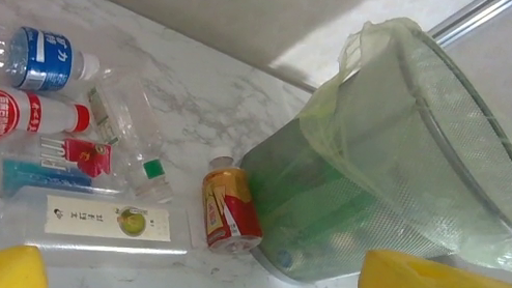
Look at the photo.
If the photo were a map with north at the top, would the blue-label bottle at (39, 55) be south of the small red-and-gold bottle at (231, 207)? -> no
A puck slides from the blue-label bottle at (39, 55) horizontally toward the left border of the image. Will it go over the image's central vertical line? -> no
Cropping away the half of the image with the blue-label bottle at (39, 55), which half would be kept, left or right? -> right
